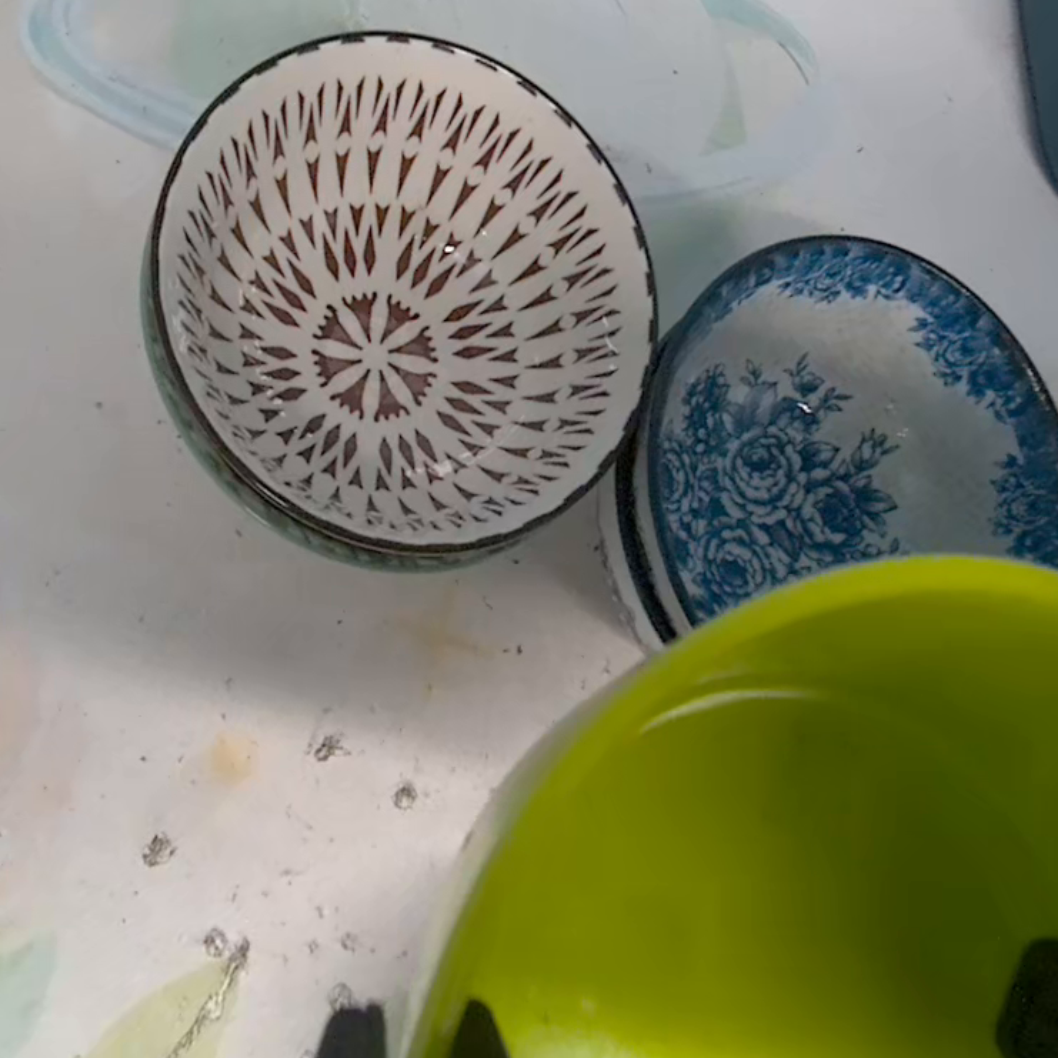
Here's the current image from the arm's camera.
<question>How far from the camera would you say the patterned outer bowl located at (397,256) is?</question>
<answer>Around 25.9 cm</answer>
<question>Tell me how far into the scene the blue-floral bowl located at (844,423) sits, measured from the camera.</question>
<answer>Around 27.5 cm</answer>
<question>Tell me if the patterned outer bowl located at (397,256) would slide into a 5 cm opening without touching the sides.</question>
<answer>Nope</answer>
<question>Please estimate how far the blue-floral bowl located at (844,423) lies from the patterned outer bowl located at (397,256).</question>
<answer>Around 13.6 cm</answer>
